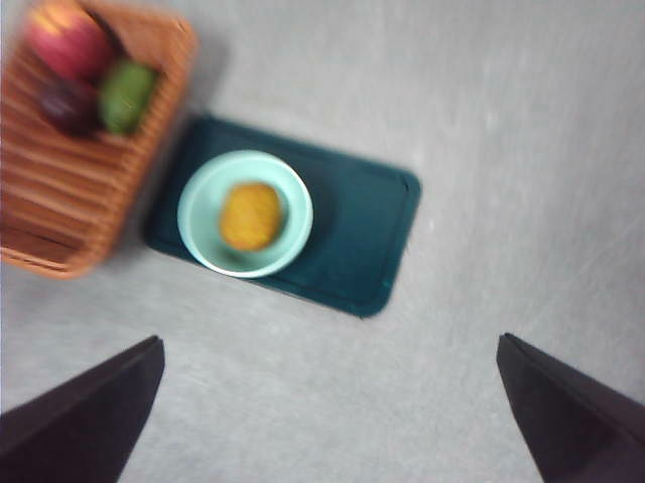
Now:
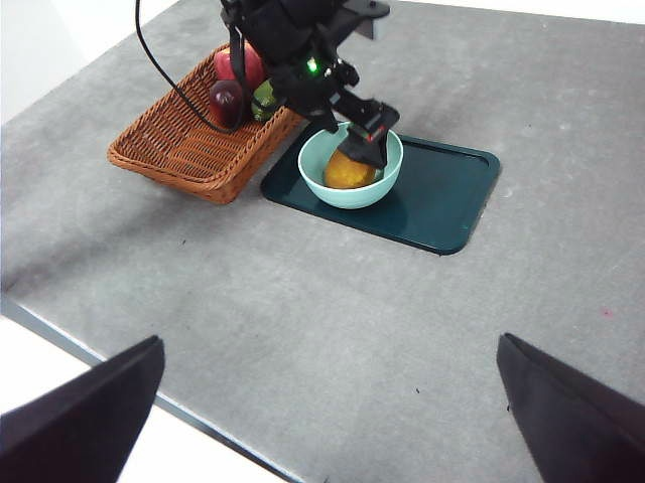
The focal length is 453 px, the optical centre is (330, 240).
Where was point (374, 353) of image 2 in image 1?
[302, 452]
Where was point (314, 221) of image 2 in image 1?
[218, 281]
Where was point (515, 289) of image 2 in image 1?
[439, 357]
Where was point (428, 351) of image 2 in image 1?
[357, 443]
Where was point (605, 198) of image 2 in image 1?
[530, 229]
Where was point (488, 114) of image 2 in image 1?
[406, 103]
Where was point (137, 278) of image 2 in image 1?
[20, 381]
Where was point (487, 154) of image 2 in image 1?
[406, 172]
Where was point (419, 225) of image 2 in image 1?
[337, 282]
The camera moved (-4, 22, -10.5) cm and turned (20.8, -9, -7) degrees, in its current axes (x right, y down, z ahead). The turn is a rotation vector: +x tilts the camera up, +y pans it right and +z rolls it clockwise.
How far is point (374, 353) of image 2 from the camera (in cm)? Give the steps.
Match in image 1: (302, 452)
Lens distortion: small
With the camera's turn undone = (302, 452) rotated by (-20.8, 9, 7) degrees = (331, 703)
Shift in y = 703 − 353 = 350 px
Pixels from centre = 703 − 240 = 463 px
Depth = (focal length × move down − pixels from centre × move ahead) / shift = (453 × 22 − 463 × (-10.5)) / 350 = (9966 − (-4861.5)) / 350 = 14827.5 / 350 = 42.4 cm
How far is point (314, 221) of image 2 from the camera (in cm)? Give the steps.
Match in image 1: (218, 281)
Lens distortion: small
With the camera's turn undone = (218, 281) rotated by (-20.8, 9, 7) degrees = (269, 445)
Shift in y = 445 − 221 = 224 px
Pixels from centre = 445 − 240 = 205 px
Depth = (focal length × move down − pixels from centre × move ahead) / shift = (453 × 22 − 205 × (-10.5)) / 224 = (9966 − (-2152.5)) / 224 = 12118.5 / 224 = 54.1 cm
